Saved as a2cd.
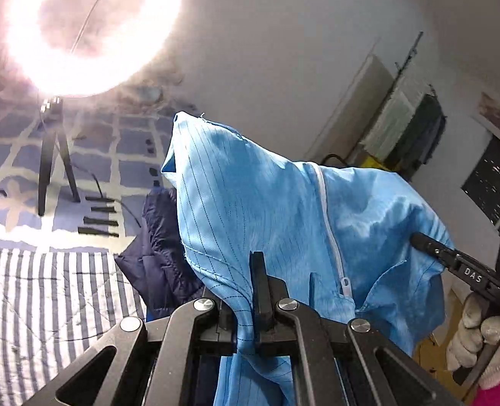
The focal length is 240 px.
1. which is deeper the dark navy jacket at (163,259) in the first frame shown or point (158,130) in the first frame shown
Point (158,130) in the first frame shown.
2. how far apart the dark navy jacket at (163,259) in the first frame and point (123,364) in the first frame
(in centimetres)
Roughly 16.9 centimeters.
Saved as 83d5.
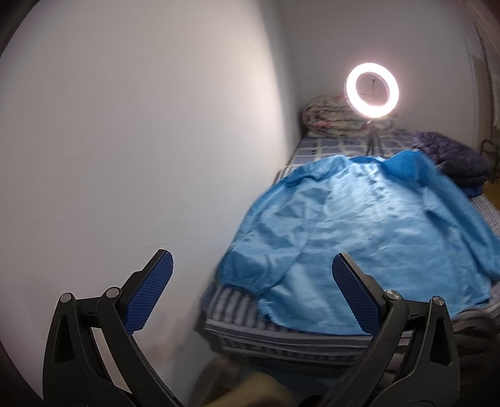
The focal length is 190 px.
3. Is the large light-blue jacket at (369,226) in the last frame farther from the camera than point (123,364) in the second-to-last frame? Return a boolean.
True
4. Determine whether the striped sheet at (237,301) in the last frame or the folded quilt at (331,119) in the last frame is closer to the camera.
The striped sheet.
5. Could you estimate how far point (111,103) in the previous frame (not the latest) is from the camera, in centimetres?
Roughly 67.7 centimeters.
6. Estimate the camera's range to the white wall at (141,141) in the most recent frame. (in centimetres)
Roughly 24.5 centimeters.
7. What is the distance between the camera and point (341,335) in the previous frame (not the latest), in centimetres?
Roughly 6.4 centimeters.
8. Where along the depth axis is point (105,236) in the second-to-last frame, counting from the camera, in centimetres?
Roughly 35.9 centimeters.
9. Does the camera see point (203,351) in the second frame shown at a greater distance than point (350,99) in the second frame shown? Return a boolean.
False
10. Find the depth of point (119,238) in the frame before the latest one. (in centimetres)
Roughly 37.1 centimeters.
